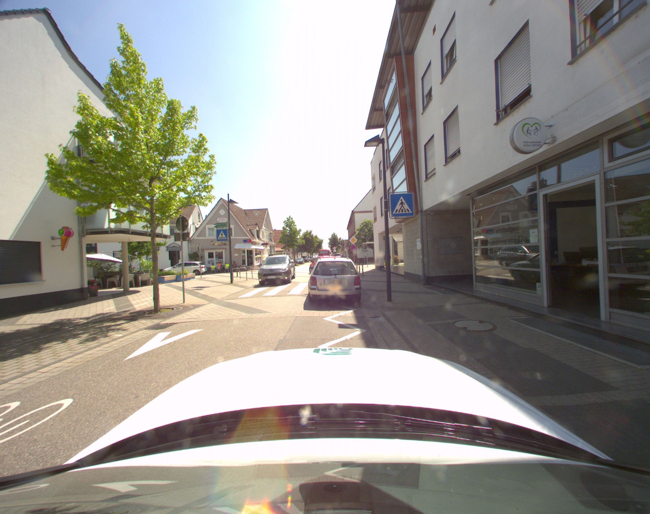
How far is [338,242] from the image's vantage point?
4586 centimetres

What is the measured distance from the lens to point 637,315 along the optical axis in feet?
11.8

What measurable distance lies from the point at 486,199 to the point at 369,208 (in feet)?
120

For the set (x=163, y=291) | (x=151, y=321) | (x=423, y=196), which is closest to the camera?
(x=151, y=321)

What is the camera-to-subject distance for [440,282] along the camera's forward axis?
398 inches

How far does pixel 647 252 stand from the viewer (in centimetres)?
356

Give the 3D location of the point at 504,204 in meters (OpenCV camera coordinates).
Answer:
(4.42, -1.26, 6.14)

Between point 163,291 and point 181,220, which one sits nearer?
point 181,220

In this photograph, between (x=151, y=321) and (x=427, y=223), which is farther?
(x=427, y=223)

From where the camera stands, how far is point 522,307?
5.27 meters

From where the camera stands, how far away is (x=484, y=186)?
699 cm

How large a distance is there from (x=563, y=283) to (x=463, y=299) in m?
2.94

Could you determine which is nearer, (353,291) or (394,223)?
(353,291)

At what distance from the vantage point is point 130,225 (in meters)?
8.00

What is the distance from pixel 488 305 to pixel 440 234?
4860 mm

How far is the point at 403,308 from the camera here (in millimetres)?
7169

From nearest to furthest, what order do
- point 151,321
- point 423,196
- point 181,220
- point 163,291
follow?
point 151,321
point 181,220
point 423,196
point 163,291

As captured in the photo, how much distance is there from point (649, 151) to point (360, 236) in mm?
41460

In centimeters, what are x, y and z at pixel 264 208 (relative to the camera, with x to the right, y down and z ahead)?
(-1032, -740, 3880)

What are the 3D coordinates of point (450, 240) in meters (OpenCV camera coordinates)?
(5.22, -0.63, 10.47)

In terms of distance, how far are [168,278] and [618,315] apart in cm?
2060

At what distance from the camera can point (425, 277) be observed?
10.5 meters

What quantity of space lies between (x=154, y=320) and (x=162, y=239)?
8.29 metres
